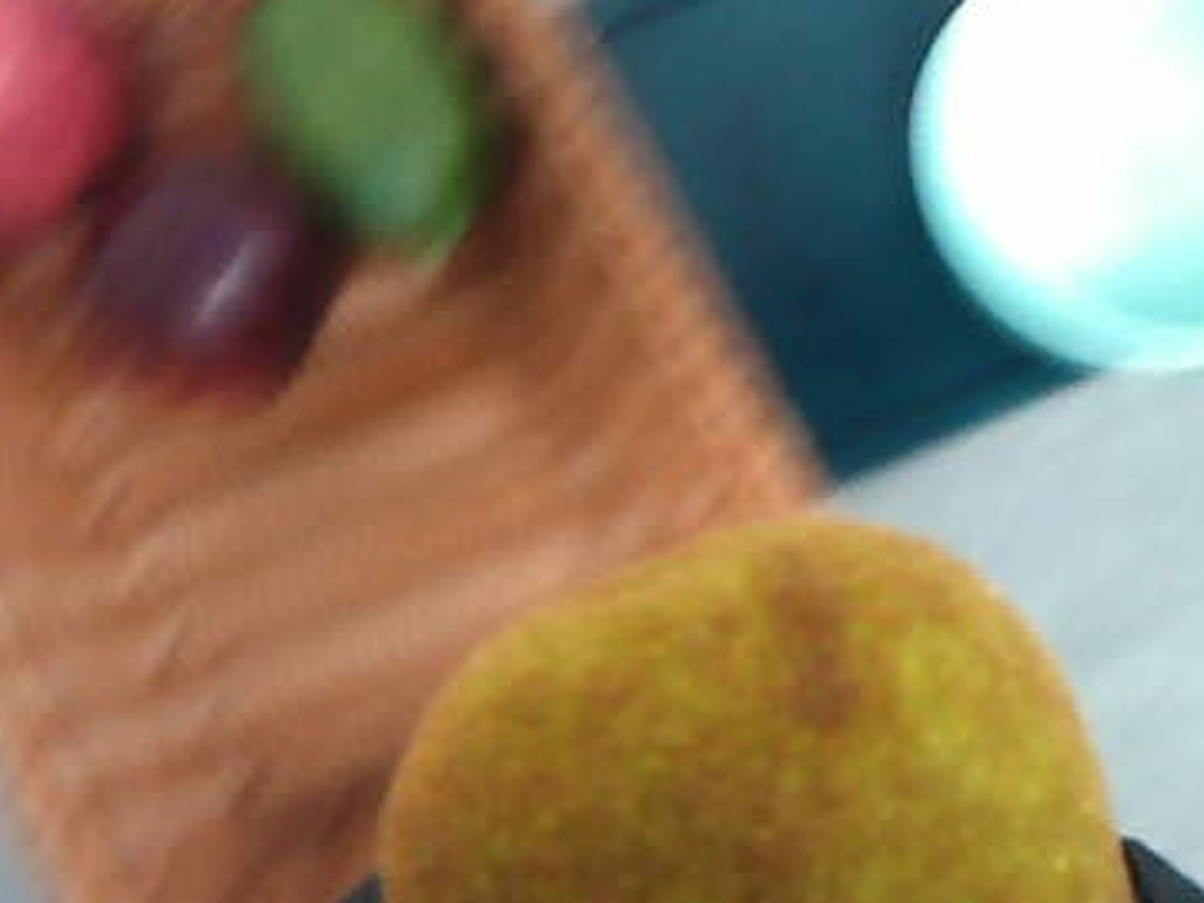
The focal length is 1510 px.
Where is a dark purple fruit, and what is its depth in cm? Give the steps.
Location: (212, 265)
Endpoints: (161, 375), (263, 172)
Apparent span = √((263 − 161)² + (375 − 172)²) = 227 px
True span ≈ 5.6 cm
Distance from the camera = focal length × true span / apparent span = 1510 × 5.6 / 227 = 37.3 cm
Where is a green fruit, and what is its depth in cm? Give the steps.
Location: (356, 58)
Endpoints: (301, 177), (454, 23)
Apparent span = √((454 − 301)² + (177 − 23)²) = 217 px
True span ≈ 5.7 cm
Distance from the camera = focal length × true span / apparent span = 1510 × 5.7 / 217 = 39.7 cm
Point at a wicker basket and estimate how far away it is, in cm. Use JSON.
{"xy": [198, 610], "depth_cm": 40.8}
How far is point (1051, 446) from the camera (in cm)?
43.8
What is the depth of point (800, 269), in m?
0.439
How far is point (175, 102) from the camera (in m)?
0.424
